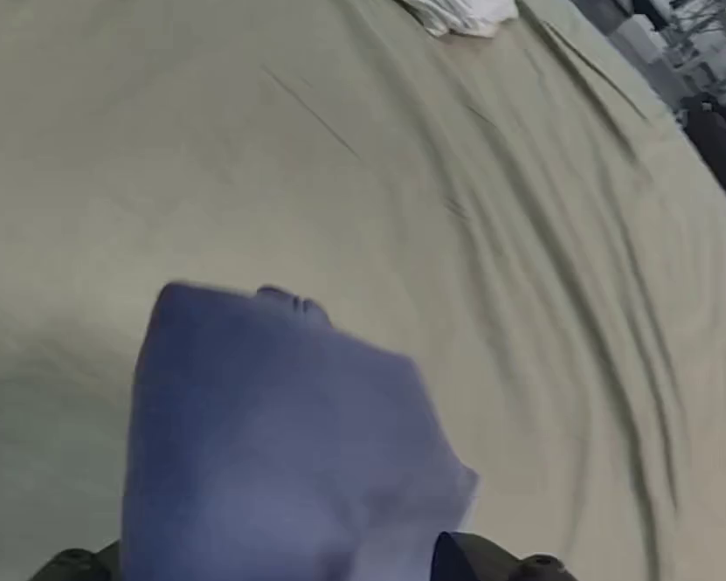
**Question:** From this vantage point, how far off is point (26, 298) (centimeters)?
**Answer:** Somewhere near 18.0 centimeters.

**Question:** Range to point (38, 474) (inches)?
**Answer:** The depth is 6.2 inches.

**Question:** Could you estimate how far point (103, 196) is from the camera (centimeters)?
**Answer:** Close to 21.6 centimeters.

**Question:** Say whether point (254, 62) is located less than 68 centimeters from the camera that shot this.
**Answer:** yes

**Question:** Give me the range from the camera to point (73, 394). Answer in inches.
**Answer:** Roughly 7.0 inches from the viewpoint.

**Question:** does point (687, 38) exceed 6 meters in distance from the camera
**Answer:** no

